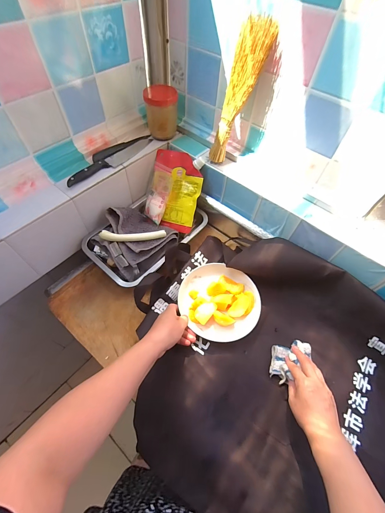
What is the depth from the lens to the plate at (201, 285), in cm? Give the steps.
Opposite edges: (177, 302), (261, 302)
Actual span across the line of sight: about 19.2 cm
Span in pixels = 261 - 177 = 84 px
Focal length: about 240 px
Distance from the camera = focal length * actual span / span in pixels = 240 * 19.2 / 84 = 54.9 cm
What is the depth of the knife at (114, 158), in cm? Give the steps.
Opposite edges: (69, 177), (151, 141)
Actual span across the line of sight: about 21.7 cm
Span in pixels = sqrt((151 - 69)^2 + (177 - 141)^2) = 90 px
Distance from the camera = focal length * actual span / span in pixels = 240 * 21.7 / 90 = 57.9 cm
